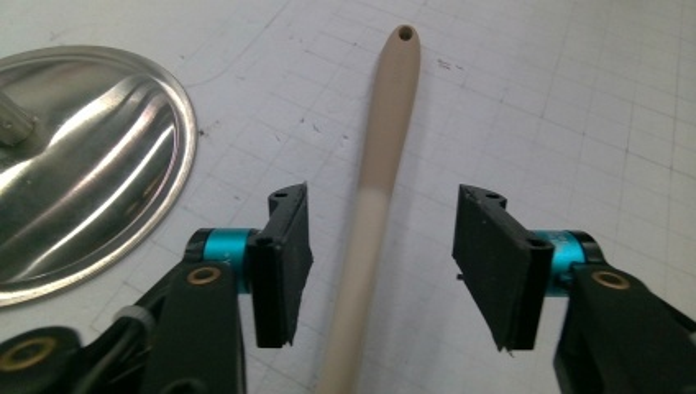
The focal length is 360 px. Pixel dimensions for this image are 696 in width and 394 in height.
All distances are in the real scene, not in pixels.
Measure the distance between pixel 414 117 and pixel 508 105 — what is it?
57 mm

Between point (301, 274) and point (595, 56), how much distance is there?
245 millimetres

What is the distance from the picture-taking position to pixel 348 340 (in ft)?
0.47

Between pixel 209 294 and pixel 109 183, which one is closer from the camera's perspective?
pixel 209 294

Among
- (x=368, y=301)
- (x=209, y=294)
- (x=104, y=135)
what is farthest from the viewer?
(x=104, y=135)

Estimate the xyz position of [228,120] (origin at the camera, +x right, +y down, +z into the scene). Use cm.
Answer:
(-6.4, -4.1, 19.1)

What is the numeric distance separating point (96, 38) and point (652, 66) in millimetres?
347

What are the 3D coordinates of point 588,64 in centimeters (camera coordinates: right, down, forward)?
(15.2, -8.4, 22.4)

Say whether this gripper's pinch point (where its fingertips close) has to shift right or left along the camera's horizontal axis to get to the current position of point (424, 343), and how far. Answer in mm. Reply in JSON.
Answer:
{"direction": "right", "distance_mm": 21}

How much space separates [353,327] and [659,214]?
6.48 inches

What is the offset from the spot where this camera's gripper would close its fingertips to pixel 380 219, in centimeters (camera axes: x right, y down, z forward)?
(0.5, 0.3, 5.3)

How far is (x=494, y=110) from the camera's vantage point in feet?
0.67

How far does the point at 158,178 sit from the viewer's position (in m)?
0.17

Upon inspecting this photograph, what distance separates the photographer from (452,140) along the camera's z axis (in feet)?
0.63

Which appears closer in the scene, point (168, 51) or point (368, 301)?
point (368, 301)

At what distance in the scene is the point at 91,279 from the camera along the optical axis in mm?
150

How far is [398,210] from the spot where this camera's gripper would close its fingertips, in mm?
60

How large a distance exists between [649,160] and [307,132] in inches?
7.35

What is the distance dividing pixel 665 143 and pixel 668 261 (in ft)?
0.24

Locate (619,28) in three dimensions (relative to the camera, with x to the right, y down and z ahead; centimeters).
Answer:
(18.6, -11.5, 24.2)

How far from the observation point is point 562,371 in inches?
2.70

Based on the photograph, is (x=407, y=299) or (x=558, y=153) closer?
(x=407, y=299)

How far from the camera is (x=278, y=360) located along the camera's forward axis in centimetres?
14.0

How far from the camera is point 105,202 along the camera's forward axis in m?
0.16

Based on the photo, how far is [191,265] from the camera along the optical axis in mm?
72

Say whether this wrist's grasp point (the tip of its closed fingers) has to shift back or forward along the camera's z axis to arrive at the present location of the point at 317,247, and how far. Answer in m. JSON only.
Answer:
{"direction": "forward", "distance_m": 0.048}

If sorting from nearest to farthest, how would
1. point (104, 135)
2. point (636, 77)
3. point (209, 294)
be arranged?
point (209, 294), point (104, 135), point (636, 77)
